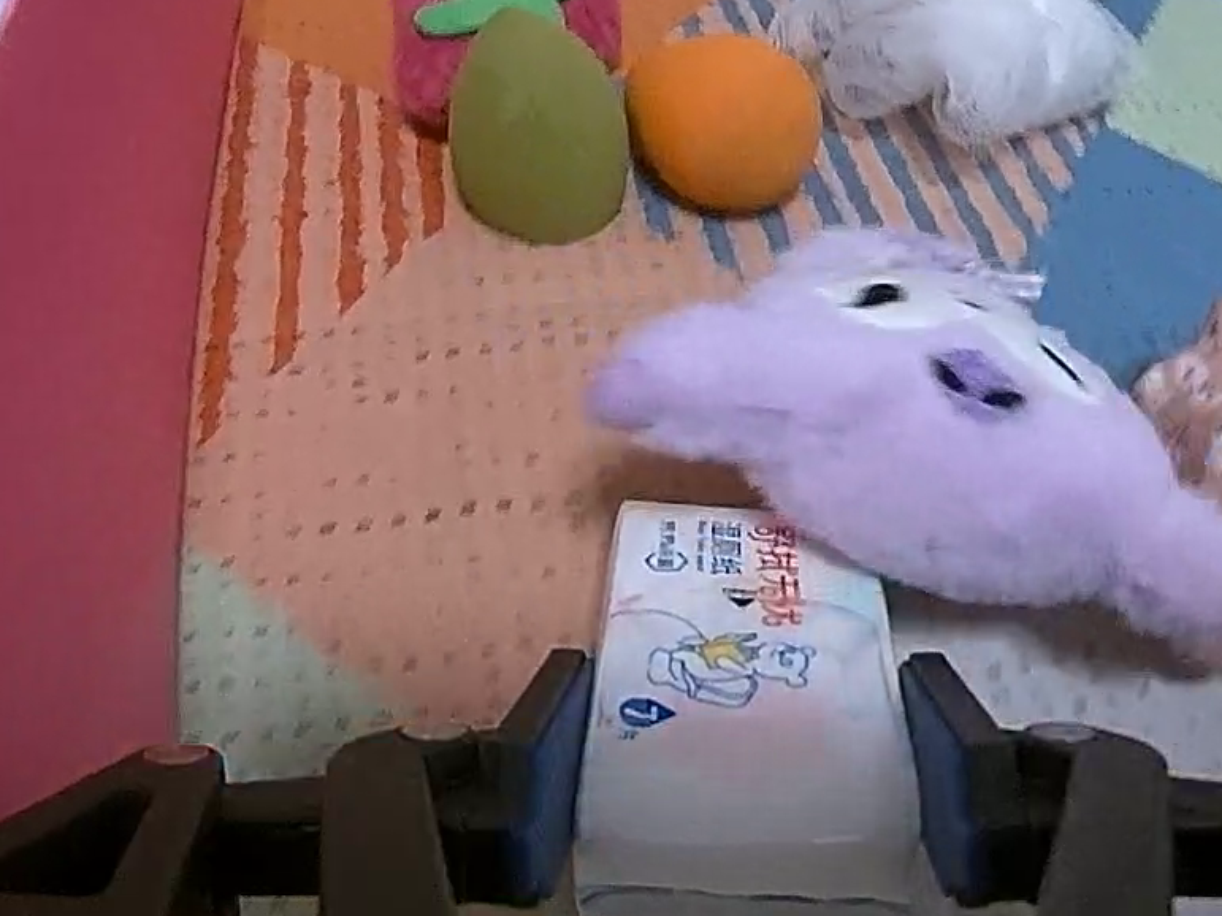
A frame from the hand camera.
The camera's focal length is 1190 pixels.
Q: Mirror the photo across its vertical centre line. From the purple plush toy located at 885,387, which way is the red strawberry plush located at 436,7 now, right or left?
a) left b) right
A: b
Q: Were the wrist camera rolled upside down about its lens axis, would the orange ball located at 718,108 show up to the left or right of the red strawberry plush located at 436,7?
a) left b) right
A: a
